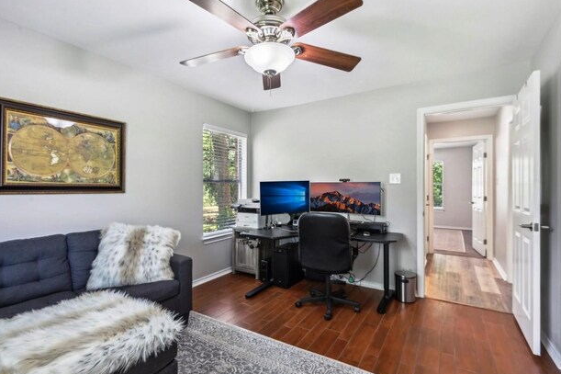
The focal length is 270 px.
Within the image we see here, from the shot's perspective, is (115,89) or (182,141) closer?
(115,89)

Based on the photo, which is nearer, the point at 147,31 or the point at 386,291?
the point at 147,31

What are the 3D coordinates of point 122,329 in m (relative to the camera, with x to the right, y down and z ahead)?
(-0.81, 0.73, 1.35)

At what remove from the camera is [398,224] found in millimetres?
3290

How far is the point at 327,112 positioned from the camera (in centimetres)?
380

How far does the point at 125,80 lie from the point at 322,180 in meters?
2.66

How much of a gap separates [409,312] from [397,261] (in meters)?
0.66

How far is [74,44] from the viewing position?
2331 millimetres

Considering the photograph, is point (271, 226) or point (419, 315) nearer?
point (419, 315)

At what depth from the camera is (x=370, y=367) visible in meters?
1.91

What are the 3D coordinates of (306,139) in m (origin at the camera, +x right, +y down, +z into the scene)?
(0.38, -0.71, 3.99)

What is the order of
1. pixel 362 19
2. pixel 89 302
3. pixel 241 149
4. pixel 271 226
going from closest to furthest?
1. pixel 89 302
2. pixel 362 19
3. pixel 271 226
4. pixel 241 149

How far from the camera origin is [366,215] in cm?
346

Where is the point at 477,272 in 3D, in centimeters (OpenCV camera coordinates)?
(295, 128, 404)

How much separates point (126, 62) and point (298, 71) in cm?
176

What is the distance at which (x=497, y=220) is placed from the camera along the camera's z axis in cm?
445

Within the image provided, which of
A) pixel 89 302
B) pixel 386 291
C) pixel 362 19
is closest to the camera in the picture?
pixel 89 302

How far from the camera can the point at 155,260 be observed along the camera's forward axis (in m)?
2.27

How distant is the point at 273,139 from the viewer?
4288 mm

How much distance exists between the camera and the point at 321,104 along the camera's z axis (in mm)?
3846

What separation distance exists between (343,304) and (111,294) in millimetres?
2206

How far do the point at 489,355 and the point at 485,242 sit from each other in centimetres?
346

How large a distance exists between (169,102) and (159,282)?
2065 mm
